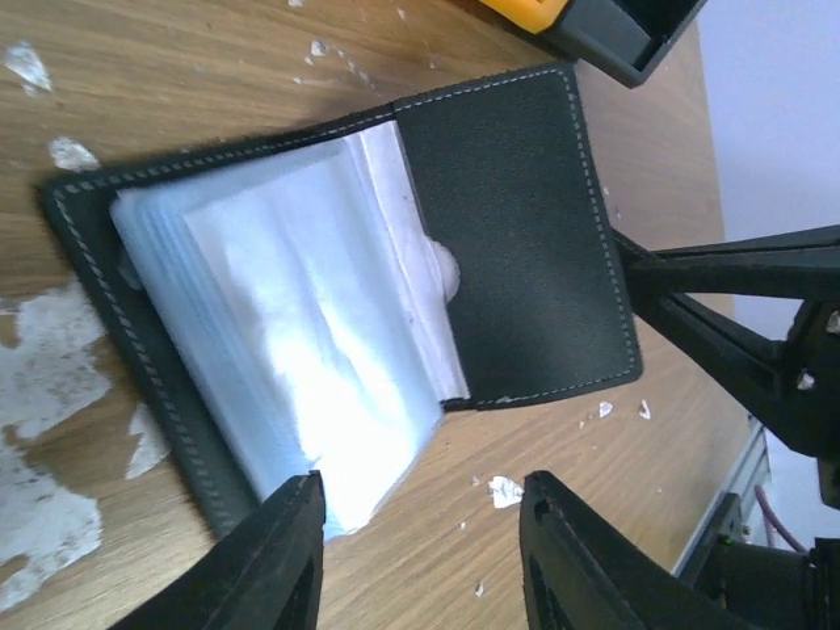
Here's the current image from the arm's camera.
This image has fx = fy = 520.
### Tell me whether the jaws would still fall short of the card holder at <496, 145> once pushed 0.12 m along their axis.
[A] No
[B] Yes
[A] No

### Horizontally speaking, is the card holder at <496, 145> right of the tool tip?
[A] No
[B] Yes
[B] Yes

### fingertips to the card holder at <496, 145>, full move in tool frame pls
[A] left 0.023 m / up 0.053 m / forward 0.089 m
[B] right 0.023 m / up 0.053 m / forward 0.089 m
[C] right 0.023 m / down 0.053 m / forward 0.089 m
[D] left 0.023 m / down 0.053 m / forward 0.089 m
[B] right 0.023 m / up 0.053 m / forward 0.089 m

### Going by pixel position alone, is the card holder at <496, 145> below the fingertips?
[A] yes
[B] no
[B] no

